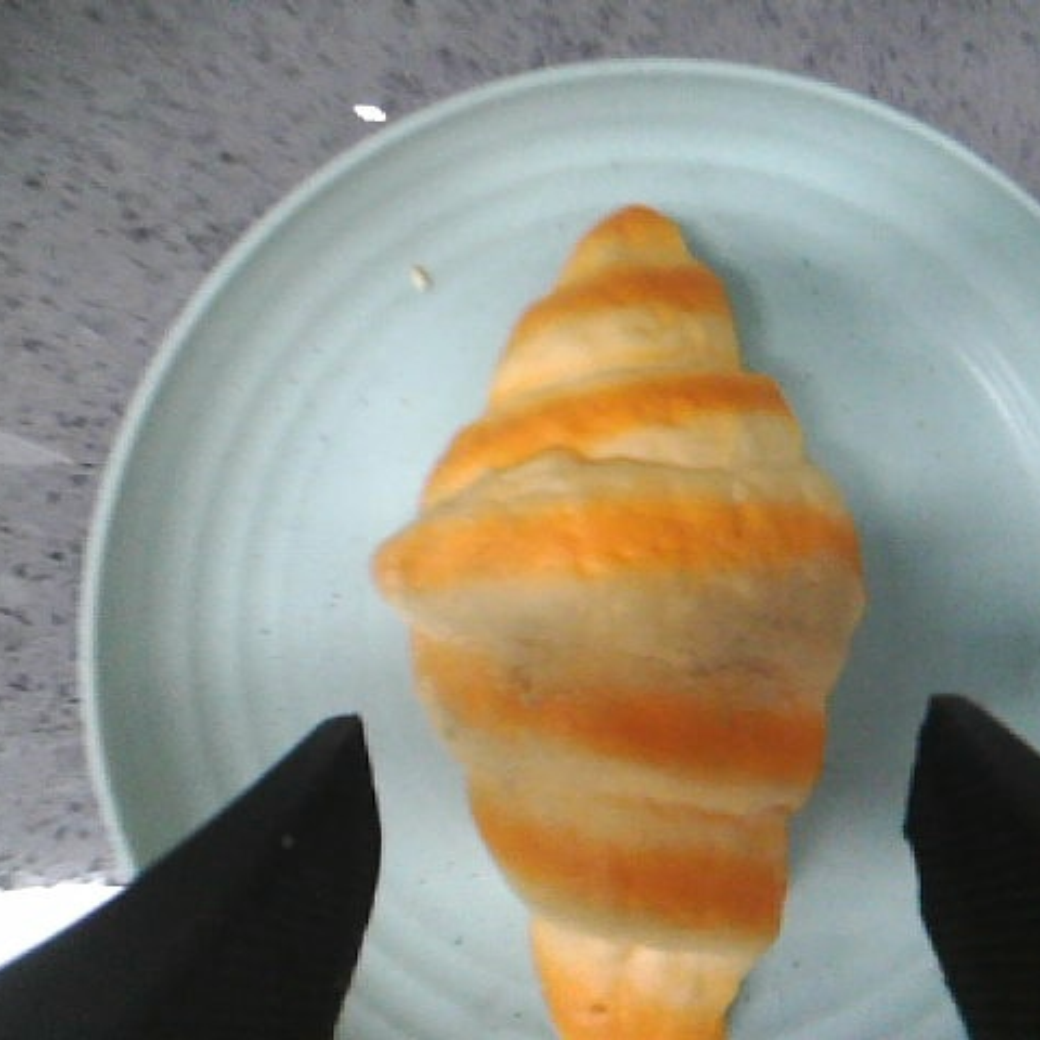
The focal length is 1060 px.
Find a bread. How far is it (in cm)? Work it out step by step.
Location: (625, 575)
Endpoints: (519, 322), (772, 939)
Apparent size = sqrt((772 - 519)**2 + (939 - 322)**2) = 667 px
Actual size ~ 11.1 cm
Depth = focal length * actual size / apparent size = 1060 * 11.1 / 667 = 17.6 cm
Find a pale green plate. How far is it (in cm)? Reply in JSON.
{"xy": [984, 395], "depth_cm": 22.0}
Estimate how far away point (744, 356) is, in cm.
21.7
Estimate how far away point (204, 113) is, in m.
0.212
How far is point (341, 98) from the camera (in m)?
0.216
